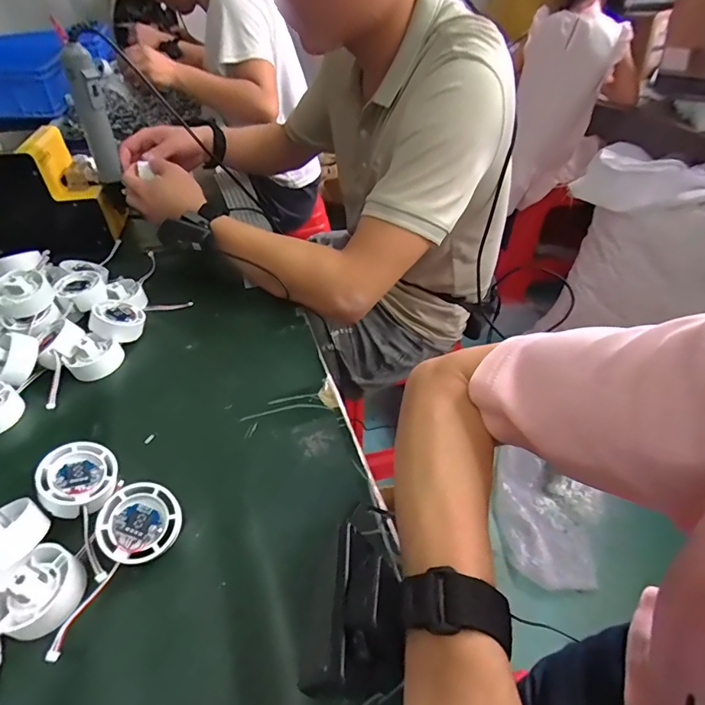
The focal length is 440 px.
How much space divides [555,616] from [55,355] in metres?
1.068

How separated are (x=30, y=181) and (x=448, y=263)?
60.1 centimetres

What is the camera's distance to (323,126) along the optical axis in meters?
0.785

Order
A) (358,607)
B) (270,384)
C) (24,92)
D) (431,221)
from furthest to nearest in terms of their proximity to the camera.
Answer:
(24,92) > (431,221) > (270,384) > (358,607)

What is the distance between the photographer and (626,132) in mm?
1478

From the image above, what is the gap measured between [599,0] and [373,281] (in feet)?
4.086

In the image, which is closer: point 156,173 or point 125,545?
point 125,545

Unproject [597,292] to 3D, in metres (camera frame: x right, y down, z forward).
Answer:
(0.700, -0.171, 1.249)

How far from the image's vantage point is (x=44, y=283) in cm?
50.0

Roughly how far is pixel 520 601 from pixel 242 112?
50.37 inches

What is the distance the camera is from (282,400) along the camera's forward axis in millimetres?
432

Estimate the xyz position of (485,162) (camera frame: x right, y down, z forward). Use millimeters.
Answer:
(155, -222, 512)

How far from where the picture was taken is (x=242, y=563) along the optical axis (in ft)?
1.073

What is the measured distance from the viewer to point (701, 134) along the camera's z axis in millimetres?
1250

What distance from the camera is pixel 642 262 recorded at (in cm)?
115.3

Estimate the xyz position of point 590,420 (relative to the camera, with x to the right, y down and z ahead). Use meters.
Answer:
(0.120, 0.035, 0.221)

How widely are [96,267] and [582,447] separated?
0.602 m

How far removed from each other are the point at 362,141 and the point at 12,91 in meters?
1.010

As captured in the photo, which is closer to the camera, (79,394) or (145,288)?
(79,394)

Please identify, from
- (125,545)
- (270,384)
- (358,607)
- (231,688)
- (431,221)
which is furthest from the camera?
(431,221)

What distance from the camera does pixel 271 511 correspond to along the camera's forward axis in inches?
14.05

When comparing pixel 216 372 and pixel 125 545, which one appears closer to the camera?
pixel 125 545

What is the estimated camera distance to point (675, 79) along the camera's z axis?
129.4 centimetres
